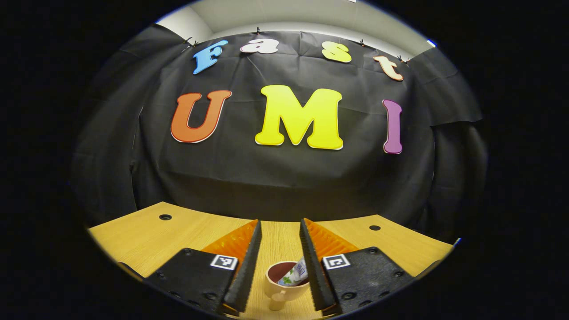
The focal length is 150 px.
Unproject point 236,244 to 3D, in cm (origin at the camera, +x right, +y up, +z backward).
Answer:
(-3.5, -6.9, -8.7)

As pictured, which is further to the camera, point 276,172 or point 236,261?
point 276,172

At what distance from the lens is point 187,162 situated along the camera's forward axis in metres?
0.522

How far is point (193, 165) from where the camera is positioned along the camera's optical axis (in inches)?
20.73

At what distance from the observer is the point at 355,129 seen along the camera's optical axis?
54.6 cm

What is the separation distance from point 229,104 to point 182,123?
0.249 metres

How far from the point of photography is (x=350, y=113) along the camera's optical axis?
0.540 meters

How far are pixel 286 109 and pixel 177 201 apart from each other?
2.297ft

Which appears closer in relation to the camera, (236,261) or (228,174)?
(236,261)

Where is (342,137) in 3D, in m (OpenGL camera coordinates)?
(0.249, 0.123, -0.549)

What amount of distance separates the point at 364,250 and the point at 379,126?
2.163 feet

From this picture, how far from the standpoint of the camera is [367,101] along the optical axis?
1.733 feet

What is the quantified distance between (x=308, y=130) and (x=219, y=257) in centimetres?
55.3

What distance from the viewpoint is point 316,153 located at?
21.40 inches

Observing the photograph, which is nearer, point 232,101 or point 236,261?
point 236,261

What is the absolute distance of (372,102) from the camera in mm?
525

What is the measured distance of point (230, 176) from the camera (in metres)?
0.559

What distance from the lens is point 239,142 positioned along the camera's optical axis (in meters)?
0.557

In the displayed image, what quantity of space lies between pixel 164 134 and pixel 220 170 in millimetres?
370

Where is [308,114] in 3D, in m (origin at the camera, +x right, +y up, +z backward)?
(0.103, 0.226, -0.543)

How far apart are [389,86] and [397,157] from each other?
1.477ft
